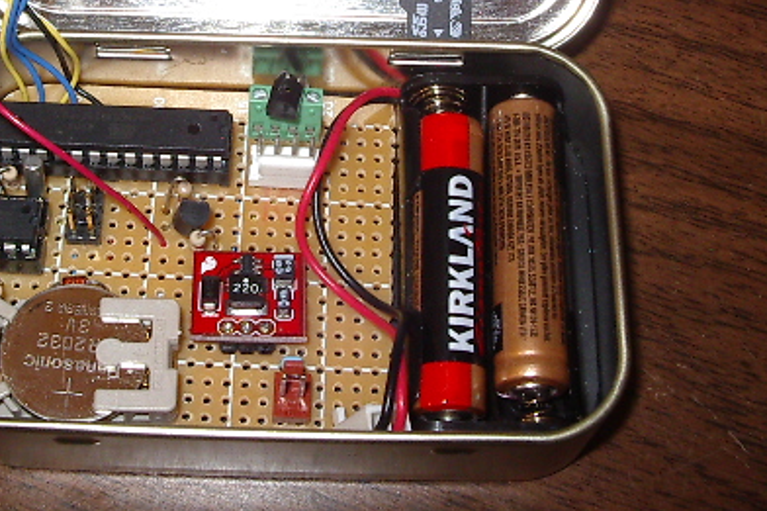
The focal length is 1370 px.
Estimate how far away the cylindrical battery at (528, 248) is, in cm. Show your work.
Opposite edges: (526, 95), (532, 402)
True size ≈ 4.5 cm
Apparent size = √((532 − 526)² + (402 − 95)²) = 307 px
Depth = focal length × true size ÷ apparent size = 1370 × 4.5 ÷ 307 = 20.1 cm
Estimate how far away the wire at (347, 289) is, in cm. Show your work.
Opposite edges: (366, 90), (376, 428)
True size ≈ 4.8 cm
Apparent size = √((376 − 366)² + (428 − 90)²) = 338 px
Depth = focal length × true size ÷ apparent size = 1370 × 4.8 ÷ 338 = 19.5 cm
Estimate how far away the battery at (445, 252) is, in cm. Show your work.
Opposite edges: (451, 87), (449, 420)
True size ≈ 4.9 cm
Apparent size = √((451 − 449)² + (420 − 87)²) = 333 px
Depth = focal length × true size ÷ apparent size = 1370 × 4.9 ÷ 333 = 20.2 cm
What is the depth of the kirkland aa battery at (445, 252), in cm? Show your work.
Opposite edges: (445, 85), (452, 420)
True size ≈ 4.9 cm
Apparent size = √((452 − 445)² + (420 − 85)²) = 335 px
Depth = focal length × true size ÷ apparent size = 1370 × 4.9 ÷ 335 = 20.0 cm
